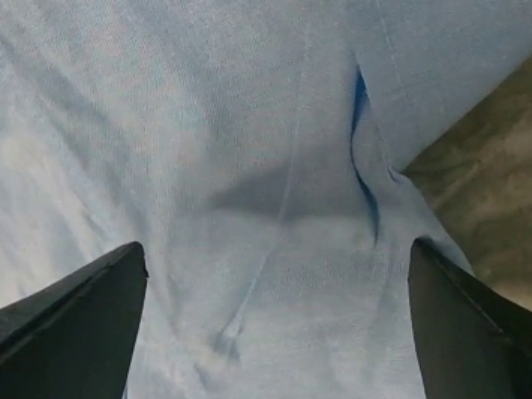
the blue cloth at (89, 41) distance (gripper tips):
7.7 cm
